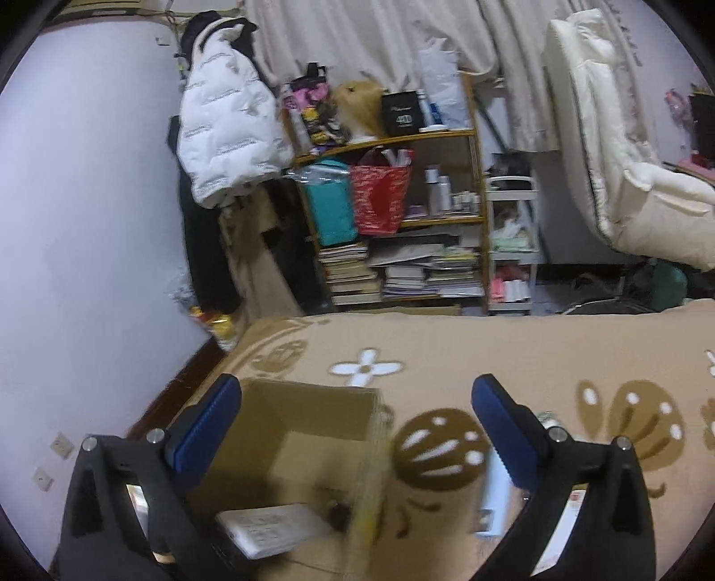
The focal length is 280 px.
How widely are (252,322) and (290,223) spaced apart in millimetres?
476

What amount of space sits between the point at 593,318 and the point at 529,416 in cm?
49.6

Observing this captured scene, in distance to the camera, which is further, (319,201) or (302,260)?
(302,260)

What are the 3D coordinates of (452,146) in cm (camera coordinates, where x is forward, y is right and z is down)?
(101.5, 41.3, -65.1)

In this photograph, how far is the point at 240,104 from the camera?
66.6 centimetres

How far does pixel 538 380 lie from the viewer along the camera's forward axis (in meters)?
0.32

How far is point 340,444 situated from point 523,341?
32.2 cm

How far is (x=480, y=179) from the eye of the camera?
2.815 ft

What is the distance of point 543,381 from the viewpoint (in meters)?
0.31

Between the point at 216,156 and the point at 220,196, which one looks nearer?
the point at 216,156

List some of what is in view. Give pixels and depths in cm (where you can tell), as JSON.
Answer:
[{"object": "box", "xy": [308, 428], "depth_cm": 31.3}, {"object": "white cart", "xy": [512, 250], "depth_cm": 92.1}, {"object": "power strip", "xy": [273, 527]}, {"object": "cluttered shelf", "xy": [402, 214], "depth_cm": 102.9}]

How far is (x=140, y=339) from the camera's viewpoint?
0.88 m

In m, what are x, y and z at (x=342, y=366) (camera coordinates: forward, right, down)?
(0.436, -0.025, 0.113)

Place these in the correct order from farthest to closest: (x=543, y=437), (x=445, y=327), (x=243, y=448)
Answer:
(x=445, y=327) → (x=243, y=448) → (x=543, y=437)

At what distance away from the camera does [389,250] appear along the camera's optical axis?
1137 millimetres

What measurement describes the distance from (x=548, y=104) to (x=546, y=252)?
740mm

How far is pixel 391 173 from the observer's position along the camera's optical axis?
2.810 ft

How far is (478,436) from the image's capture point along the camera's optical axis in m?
0.27
